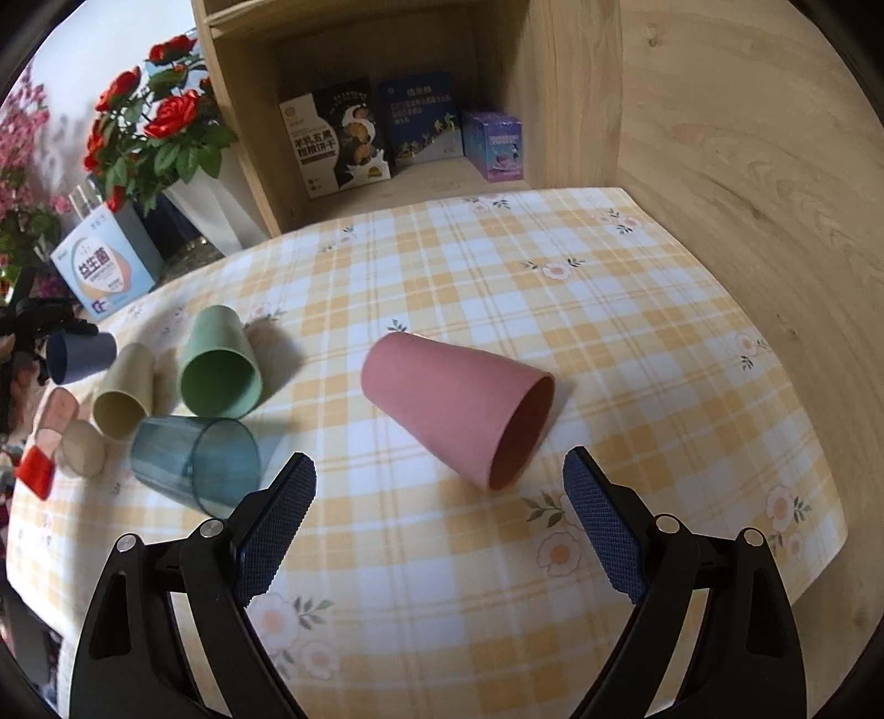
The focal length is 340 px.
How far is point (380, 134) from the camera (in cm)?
52.1
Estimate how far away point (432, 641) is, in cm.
14.1
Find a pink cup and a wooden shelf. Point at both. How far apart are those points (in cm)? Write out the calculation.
Pink cup: at (459, 404), depth ≈ 16.1 cm
Wooden shelf: at (553, 111), depth ≈ 35.2 cm
Offset in the image plane ≈ 39.8 cm
Depth offset = 35.2 − 16.1 = 19.1 cm
Distance = √(offset in the image plane² + depth offset²) = √(39.8² + 19.1²) = 44.1 cm
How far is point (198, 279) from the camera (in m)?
0.431
